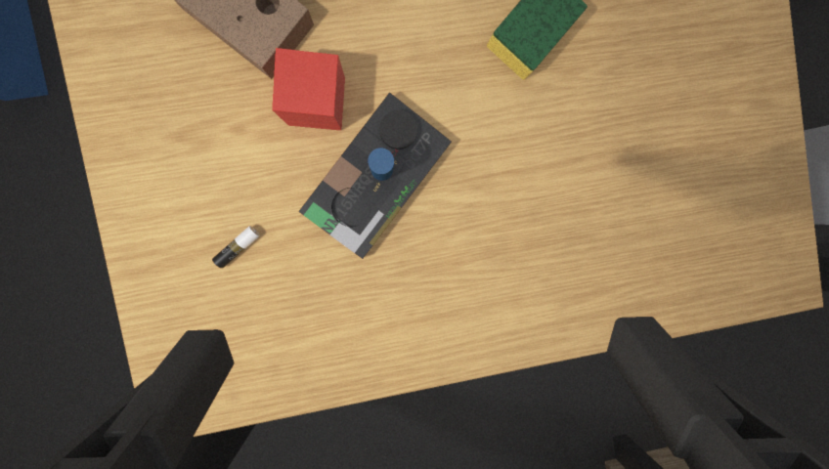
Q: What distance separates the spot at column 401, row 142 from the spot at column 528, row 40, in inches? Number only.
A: 6
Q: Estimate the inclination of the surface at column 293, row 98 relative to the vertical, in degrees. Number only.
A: 90
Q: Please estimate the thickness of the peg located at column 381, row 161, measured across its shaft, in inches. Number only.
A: 1
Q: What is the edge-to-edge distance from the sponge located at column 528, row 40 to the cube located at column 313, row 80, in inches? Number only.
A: 6
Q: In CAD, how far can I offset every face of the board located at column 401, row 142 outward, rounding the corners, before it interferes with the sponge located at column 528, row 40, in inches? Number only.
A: 4
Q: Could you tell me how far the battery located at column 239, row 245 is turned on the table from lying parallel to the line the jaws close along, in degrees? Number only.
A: 40
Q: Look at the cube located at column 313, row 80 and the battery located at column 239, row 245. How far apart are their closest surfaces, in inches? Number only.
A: 4
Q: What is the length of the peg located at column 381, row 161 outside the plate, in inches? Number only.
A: 2
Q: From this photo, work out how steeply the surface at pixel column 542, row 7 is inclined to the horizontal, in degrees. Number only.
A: 0
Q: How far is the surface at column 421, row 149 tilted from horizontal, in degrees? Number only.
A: 0
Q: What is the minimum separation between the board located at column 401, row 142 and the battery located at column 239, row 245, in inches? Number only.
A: 2
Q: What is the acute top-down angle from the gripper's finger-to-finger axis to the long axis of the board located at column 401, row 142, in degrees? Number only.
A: 51
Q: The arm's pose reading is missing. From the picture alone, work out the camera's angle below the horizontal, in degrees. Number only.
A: 85
